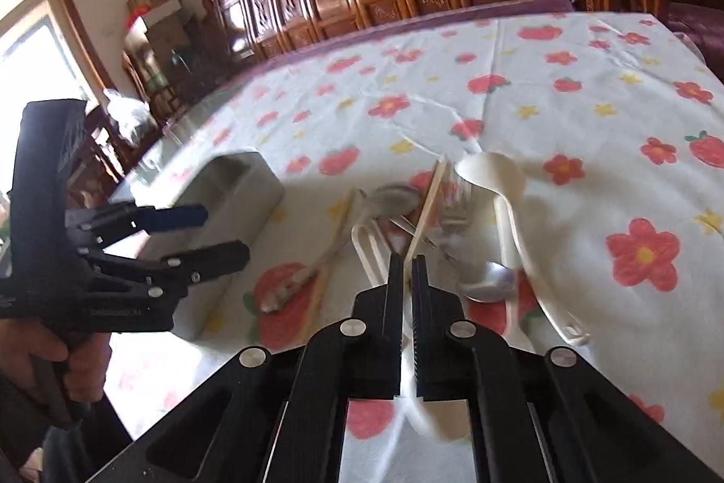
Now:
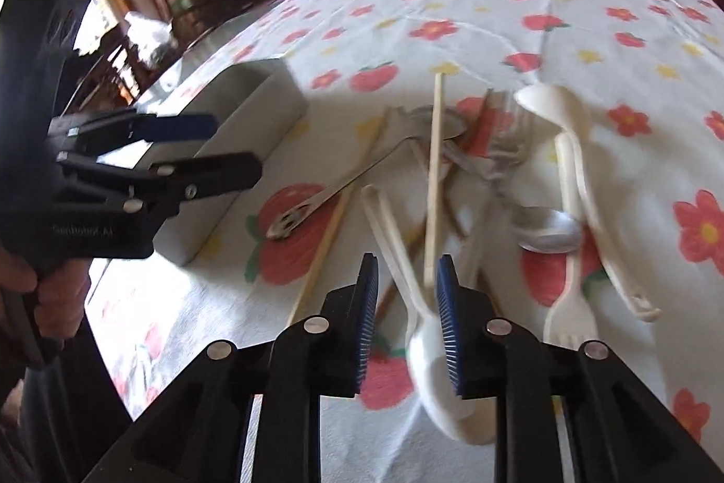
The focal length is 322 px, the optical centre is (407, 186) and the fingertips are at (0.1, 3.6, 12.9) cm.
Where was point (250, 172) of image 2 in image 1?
[240, 257]
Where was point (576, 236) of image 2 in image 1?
[513, 283]
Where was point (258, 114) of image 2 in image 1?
[242, 206]
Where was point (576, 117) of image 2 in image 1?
[507, 180]
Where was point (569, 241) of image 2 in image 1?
[507, 289]
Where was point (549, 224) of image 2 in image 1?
[490, 276]
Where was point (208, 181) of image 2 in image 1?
[207, 268]
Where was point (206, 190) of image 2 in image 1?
[206, 275]
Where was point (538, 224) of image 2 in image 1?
[481, 278]
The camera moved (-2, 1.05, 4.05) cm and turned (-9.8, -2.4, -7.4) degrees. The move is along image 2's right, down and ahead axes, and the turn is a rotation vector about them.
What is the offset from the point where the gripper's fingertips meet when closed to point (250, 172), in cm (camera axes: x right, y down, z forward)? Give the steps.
Match in image 1: (240, 257)
Lens distortion: too large to triangulate
Estimated depth ≈ 13.7 cm
Right of the camera ≈ -7.3 cm
Down from the camera ≈ -0.6 cm
From the fingertips = (right, down, depth) - fingertips = (-7.3, -0.6, 13.7) - (0.1, 3.6, 12.9) = (-7.4, -4.2, 0.8) cm
Between the fingers? no
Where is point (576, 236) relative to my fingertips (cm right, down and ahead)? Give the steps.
Match in image 1: (513, 283)
Lens distortion: too large to triangulate
Estimated depth ≈ 13.7 cm
Right of the camera ≈ 8.1 cm
Down from the camera ≈ 2.4 cm
From the fingertips = (right, down, depth) - fingertips = (8.1, 2.4, 13.7) - (0.1, 3.6, 12.9) = (8.0, -1.2, 0.8) cm
Between the fingers? no
